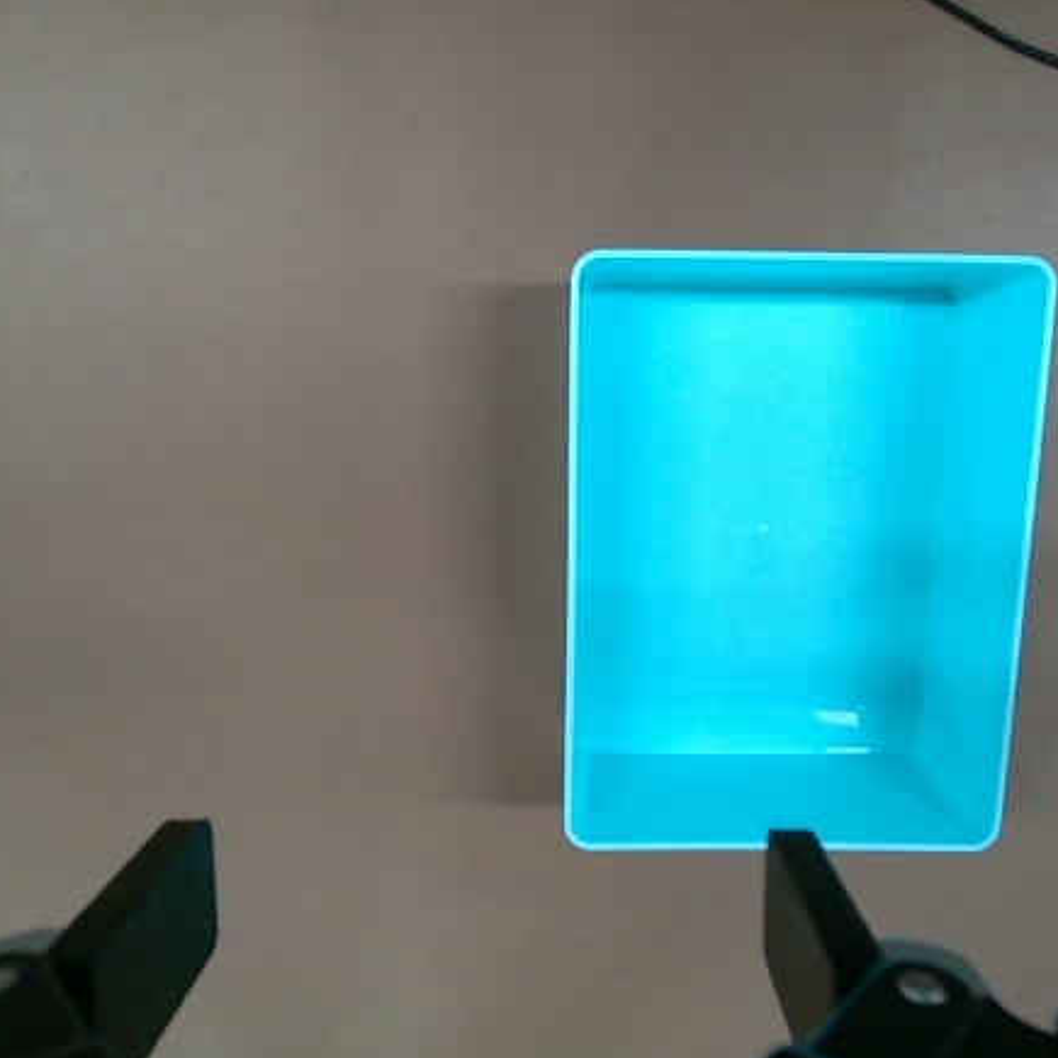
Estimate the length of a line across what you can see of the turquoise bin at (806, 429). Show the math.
Real span ≈ 25.7 cm
Edge pixels: (570, 548), (1027, 555)
Span in pixels = √((1027 − 570)² + (555 − 548)²) = 457 px
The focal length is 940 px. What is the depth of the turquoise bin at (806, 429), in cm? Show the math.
Depth = focal length × real span ÷ span in pixels = 940 × 25.7 ÷ 457 = 52.9 cm
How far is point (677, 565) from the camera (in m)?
0.590
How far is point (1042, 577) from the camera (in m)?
0.592
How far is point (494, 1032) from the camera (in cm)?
65.3
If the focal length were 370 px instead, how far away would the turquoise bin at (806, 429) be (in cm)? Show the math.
Depth = focal length × real span ÷ span in pixels = 370 × 25.7 ÷ 457 = 20.8 cm
